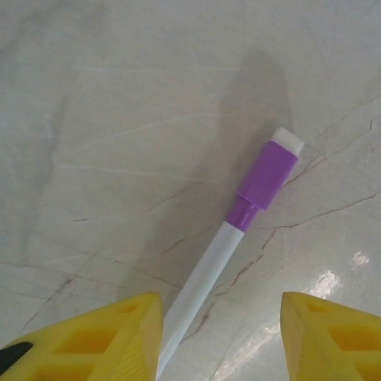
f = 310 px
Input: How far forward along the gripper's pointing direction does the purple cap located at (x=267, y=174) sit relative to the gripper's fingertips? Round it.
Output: About 4 cm.
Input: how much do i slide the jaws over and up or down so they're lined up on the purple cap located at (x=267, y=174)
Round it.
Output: Needs 2 cm to the right and 3 cm up to point at the purple cap located at (x=267, y=174).
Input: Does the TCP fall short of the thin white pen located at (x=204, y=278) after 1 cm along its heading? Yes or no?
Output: yes
